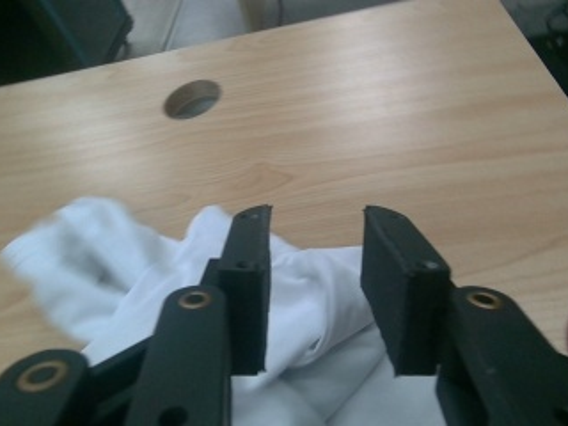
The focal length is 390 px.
Question: Out of the spot at pixel (240, 103) and the spot at pixel (73, 22), which is closer in?
Answer: The spot at pixel (240, 103).

Question: From where this photo was taken, how far away is the spot at pixel (528, 78)?
Answer: ~24.4cm.

Question: Find the distance between the spot at pixel (240, 103) and the spot at pixel (465, 75).
Answer: ~16.0cm.

Question: Report the depth value at the spot at pixel (465, 75).
Answer: ~25.7cm.

